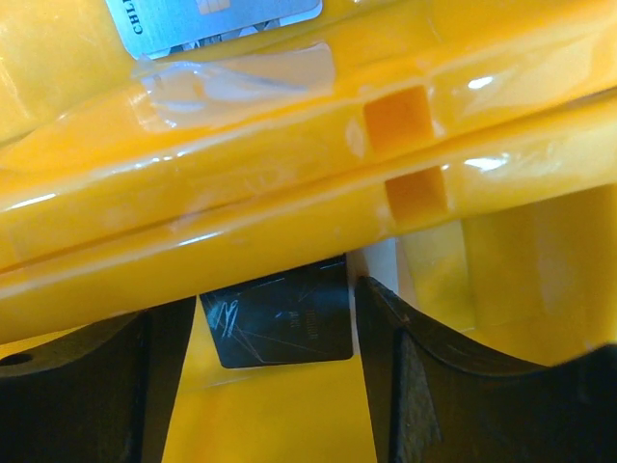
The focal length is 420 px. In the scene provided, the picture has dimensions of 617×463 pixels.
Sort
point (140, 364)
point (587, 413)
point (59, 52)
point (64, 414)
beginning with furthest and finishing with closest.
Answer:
point (59, 52) → point (140, 364) → point (64, 414) → point (587, 413)

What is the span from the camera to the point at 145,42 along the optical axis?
11.1cm

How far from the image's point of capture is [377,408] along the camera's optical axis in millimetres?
111

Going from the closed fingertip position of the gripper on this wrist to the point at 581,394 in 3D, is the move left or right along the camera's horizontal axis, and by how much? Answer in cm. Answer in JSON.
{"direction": "right", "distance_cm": 3.9}

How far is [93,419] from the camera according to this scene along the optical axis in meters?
0.070

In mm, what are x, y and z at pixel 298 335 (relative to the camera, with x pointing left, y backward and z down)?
(4, -147, 36)

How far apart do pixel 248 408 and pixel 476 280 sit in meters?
0.105

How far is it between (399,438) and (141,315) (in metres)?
0.064

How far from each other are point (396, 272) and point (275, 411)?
0.250 ft

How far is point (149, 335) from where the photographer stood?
0.322ft

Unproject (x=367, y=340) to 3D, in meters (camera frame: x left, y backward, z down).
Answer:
(-0.017, -0.121, 0.032)

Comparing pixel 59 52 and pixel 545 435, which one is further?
pixel 59 52

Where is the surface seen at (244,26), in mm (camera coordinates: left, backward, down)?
(17, -110, -54)

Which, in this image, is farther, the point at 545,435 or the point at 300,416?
the point at 300,416

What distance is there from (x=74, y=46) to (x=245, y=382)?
0.138 metres

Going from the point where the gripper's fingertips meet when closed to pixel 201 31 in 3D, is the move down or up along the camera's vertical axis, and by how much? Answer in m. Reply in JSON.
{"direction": "up", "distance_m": 0.073}

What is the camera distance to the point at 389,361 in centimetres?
9.5

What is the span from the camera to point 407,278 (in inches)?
6.14

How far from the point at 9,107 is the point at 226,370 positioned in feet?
0.402

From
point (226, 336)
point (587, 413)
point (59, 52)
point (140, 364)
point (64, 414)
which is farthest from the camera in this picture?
point (226, 336)

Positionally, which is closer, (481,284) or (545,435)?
(545,435)

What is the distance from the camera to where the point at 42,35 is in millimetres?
111

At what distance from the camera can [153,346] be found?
0.330 ft

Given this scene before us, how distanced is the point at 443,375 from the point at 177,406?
148 mm

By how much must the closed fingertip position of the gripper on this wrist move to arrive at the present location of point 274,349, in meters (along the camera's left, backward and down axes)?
(-0.001, -0.002, 0.024)

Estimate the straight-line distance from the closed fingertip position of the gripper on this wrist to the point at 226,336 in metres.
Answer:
0.024

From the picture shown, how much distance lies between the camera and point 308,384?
0.172 meters
